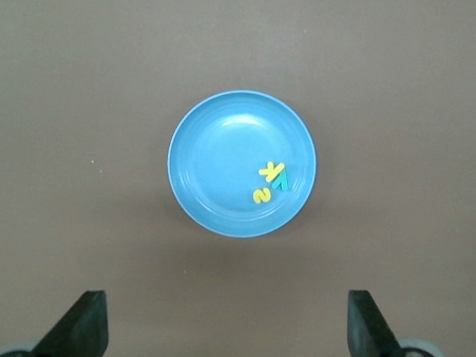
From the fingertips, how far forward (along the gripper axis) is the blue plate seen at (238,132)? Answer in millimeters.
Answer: 400 mm
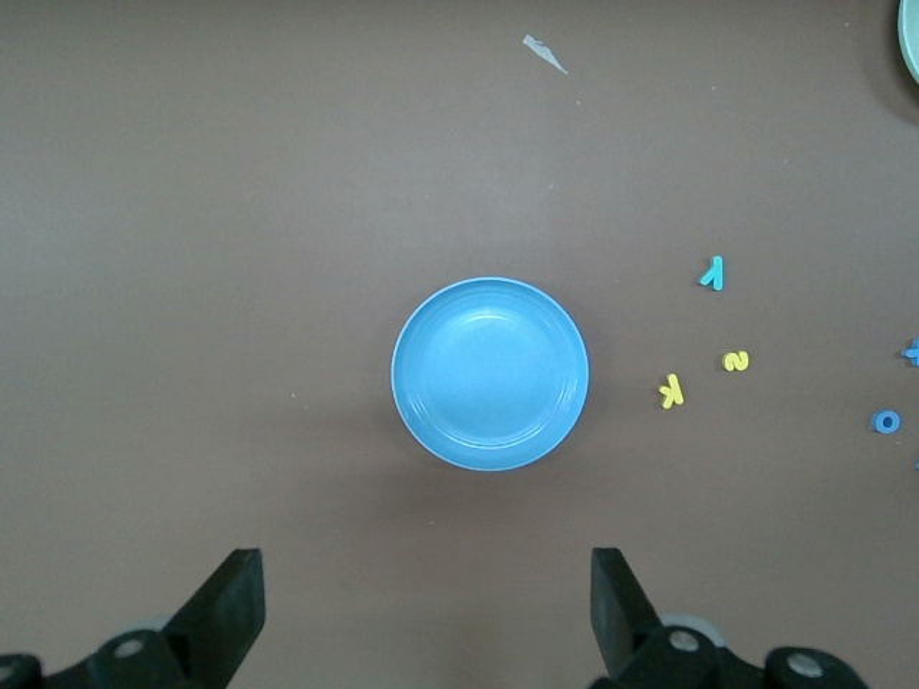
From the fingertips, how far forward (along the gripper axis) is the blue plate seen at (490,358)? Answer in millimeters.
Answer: 413 mm
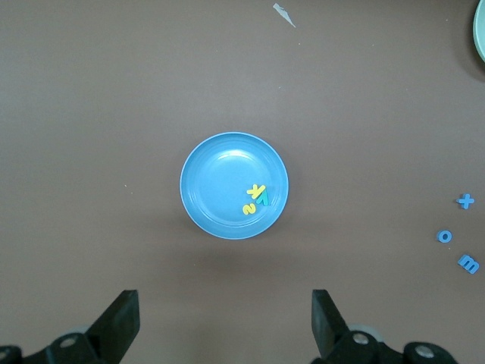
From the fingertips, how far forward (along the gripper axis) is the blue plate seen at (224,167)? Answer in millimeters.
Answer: 391 mm
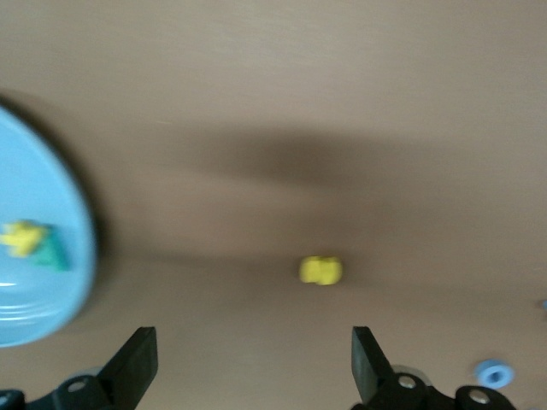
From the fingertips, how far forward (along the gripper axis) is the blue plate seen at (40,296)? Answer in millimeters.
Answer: 86 mm
